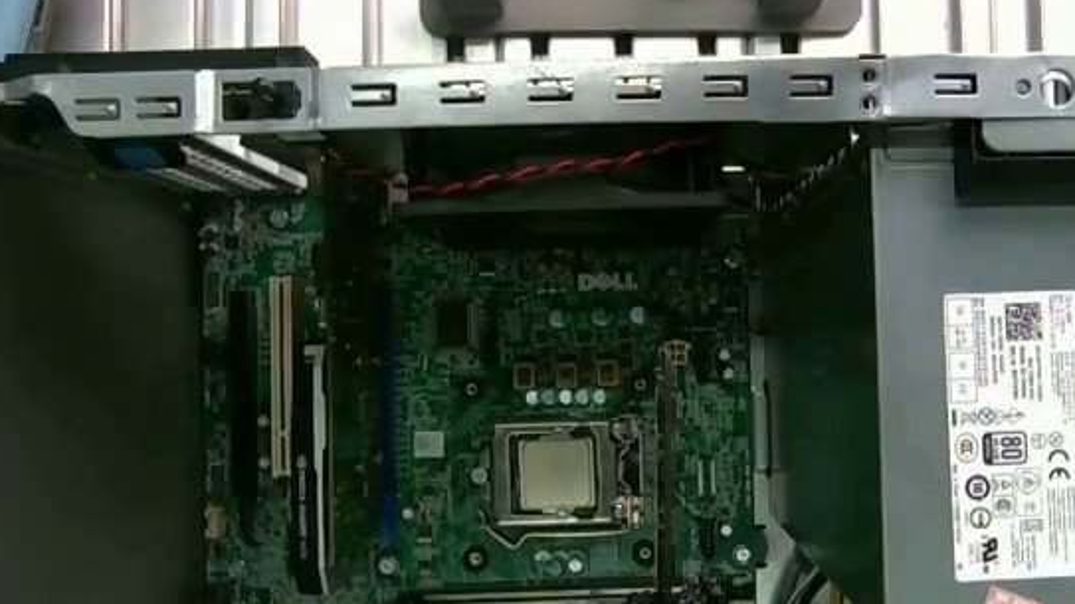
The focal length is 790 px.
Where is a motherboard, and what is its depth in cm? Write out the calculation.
Location: (448, 430)
Edges: (206, 475), (752, 480)
Size in the image = √((752 − 206)² + (480 − 475)²) = 546 px
True size ≈ 24.4 cm
Distance = focal length × true size / size in the image = 790 × 24.4 / 546 = 35.3 cm
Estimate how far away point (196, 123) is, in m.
0.195
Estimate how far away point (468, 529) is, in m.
0.350
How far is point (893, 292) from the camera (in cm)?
21.4
